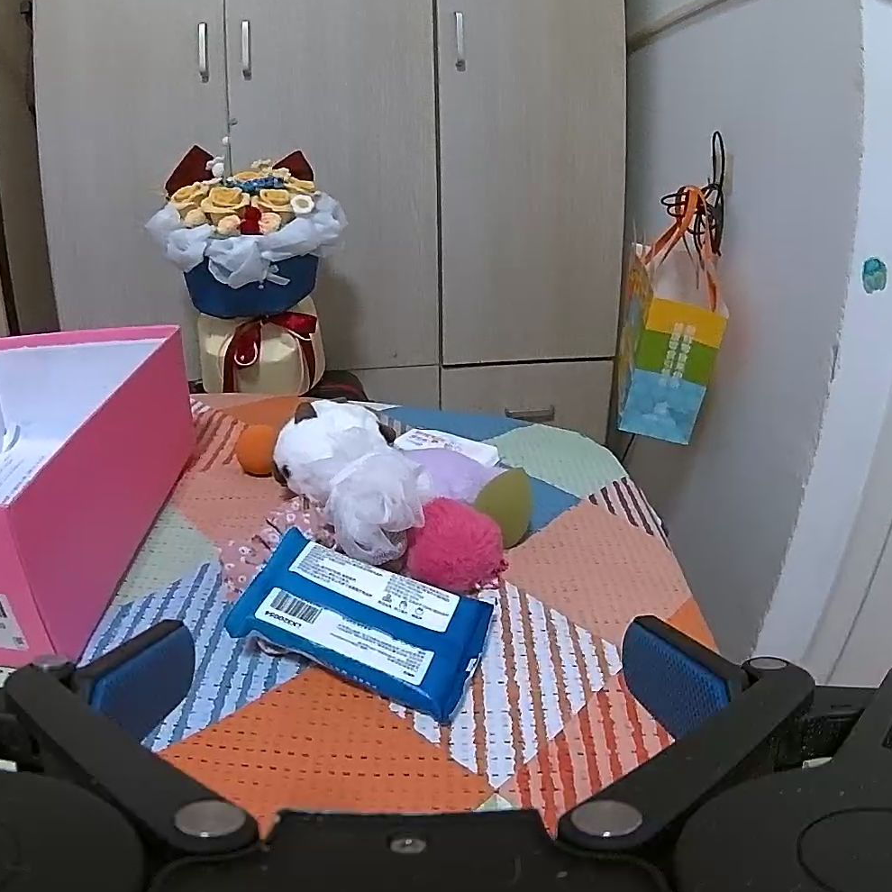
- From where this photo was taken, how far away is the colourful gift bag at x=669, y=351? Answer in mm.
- 793mm
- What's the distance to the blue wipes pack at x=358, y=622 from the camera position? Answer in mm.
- 336mm
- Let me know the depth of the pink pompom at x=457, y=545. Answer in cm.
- 37.9cm
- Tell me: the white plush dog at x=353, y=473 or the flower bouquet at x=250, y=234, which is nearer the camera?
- The white plush dog
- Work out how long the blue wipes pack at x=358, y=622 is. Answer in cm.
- 12.4cm
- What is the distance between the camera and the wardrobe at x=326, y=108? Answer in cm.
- 99.1cm
